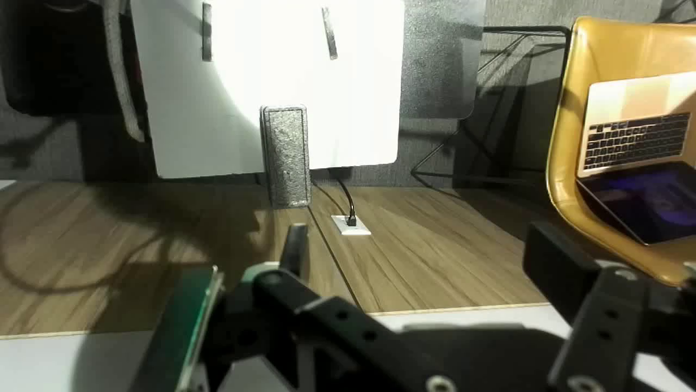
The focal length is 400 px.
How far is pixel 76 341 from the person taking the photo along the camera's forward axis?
592 millimetres

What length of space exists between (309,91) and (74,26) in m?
0.268

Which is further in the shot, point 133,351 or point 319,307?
point 133,351

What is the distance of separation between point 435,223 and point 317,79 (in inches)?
34.09

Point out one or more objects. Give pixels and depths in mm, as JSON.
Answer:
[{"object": "white tabletop", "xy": [353, 109], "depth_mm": 490}, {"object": "duster", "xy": [287, 157], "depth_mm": 471}]

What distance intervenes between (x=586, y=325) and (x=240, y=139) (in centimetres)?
43.4

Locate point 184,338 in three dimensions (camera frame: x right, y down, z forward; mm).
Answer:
(-36, 31, 88)

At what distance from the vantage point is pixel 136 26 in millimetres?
411

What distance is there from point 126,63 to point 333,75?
229mm

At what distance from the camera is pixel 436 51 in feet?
1.844

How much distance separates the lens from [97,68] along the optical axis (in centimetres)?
46.4

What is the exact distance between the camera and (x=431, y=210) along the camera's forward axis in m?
1.369

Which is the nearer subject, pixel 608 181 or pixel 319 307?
pixel 319 307

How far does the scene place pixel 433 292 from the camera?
82.7 cm

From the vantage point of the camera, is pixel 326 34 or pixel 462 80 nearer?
pixel 326 34

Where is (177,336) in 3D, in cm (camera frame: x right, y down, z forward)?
(-3.8, 3.1, 8.9)

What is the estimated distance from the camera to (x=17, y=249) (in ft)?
2.784

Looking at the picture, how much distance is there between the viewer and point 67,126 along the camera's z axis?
125.4 centimetres
